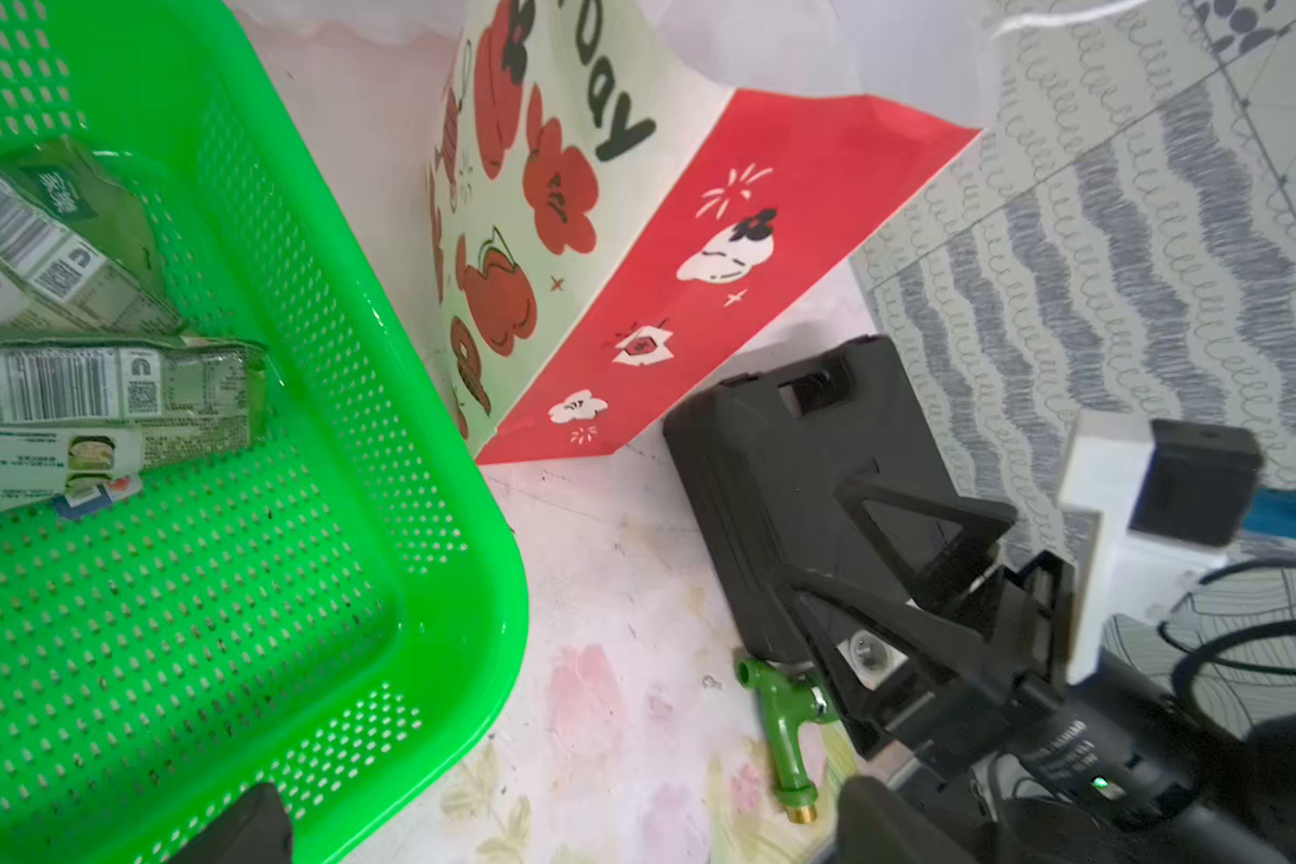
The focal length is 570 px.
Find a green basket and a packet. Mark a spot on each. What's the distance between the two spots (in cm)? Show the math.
Green basket: pixel (33, 687), depth ≈ 24.9 cm
Packet: pixel (84, 411), depth ≈ 24.7 cm
Offset across the image ≈ 11.5 cm
Depth offset = 24.9 − 24.7 = 0.2 cm
Straight-line distance = √(offset across the image² + depth offset²) = √(11.5² + 0.2²) = 11.5 cm
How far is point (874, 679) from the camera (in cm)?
24.6
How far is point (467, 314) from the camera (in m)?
0.28
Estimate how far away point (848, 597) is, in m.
0.23
